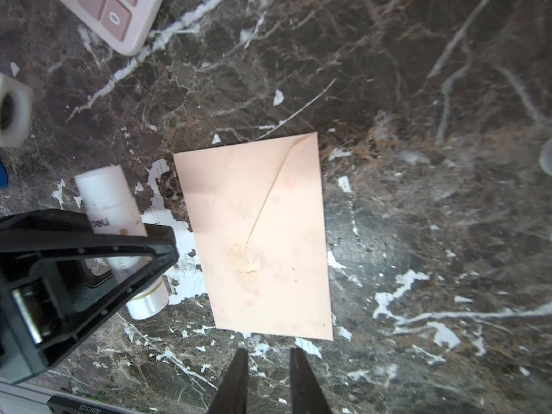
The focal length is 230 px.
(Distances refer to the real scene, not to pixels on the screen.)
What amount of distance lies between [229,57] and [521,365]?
0.284 metres

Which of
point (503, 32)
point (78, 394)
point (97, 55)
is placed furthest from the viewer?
point (78, 394)

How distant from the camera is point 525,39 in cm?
11.6

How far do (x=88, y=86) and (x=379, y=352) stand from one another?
0.310 metres

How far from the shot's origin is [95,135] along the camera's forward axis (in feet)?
0.628

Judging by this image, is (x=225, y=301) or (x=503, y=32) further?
(x=225, y=301)

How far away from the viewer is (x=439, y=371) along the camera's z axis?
188mm

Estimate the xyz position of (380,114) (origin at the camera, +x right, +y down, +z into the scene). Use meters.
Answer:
(0.061, -0.051, 0.140)

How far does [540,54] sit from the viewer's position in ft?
0.383

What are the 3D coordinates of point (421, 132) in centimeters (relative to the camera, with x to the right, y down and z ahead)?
(8.4, -4.1, 13.8)

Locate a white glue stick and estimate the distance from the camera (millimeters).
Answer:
[118, 229], 130 millimeters

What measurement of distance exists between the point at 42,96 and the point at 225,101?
169mm

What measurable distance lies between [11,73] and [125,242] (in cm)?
19.9

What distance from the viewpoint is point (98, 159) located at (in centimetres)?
19.8

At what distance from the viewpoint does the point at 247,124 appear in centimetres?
15.9

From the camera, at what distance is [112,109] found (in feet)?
0.589

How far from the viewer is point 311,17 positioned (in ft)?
0.432

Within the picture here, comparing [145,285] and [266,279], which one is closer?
[145,285]
